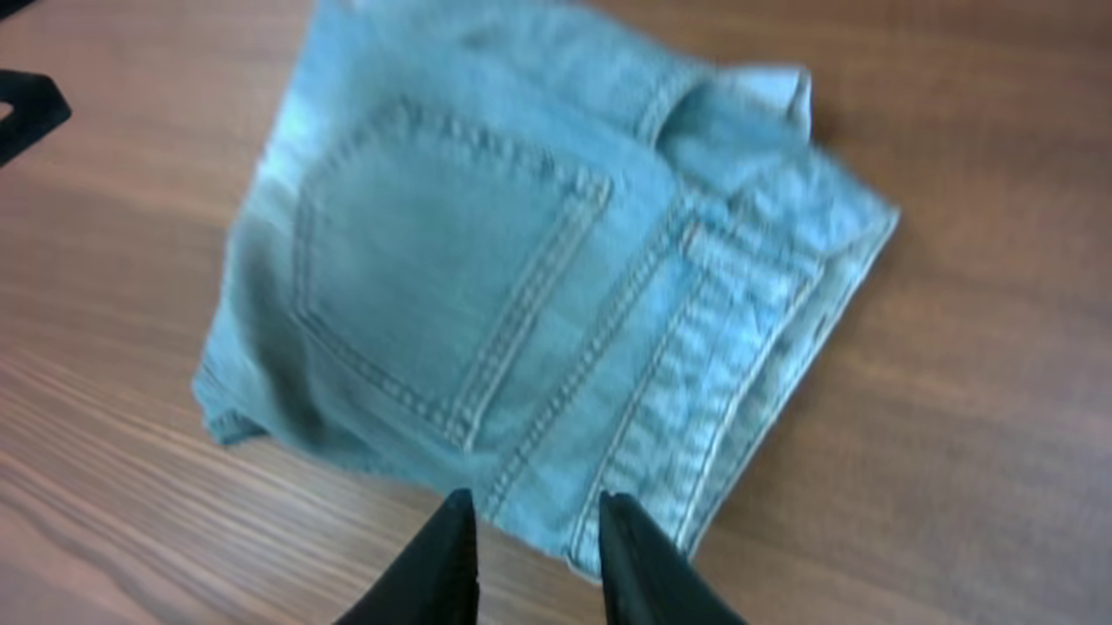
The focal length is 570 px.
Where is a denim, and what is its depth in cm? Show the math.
Position in the image: (558, 242)
Edge pixels: (258, 164), (809, 364)
Span in pixels = sqrt((809 - 258)^2 + (364 - 164)^2) = 586 px
Physical span: about 27.1 cm
Depth = focal length * physical span / span in pixels = 570 * 27.1 / 586 = 26.4 cm
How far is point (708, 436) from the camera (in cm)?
22.1
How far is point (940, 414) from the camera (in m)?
0.237
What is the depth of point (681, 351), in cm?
22.7
